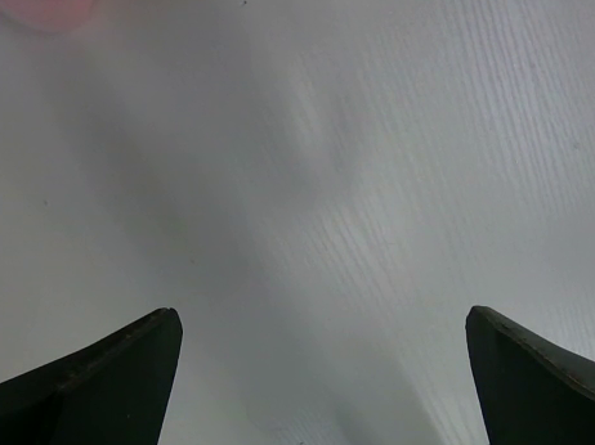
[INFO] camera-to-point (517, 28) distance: 24.7 cm.
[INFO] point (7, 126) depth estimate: 24.5 cm.
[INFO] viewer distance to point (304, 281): 27.6 cm.
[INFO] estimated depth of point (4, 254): 26.2 cm.
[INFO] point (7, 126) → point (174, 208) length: 8.5 cm.
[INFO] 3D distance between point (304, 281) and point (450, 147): 10.5 cm.
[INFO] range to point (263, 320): 28.2 cm.
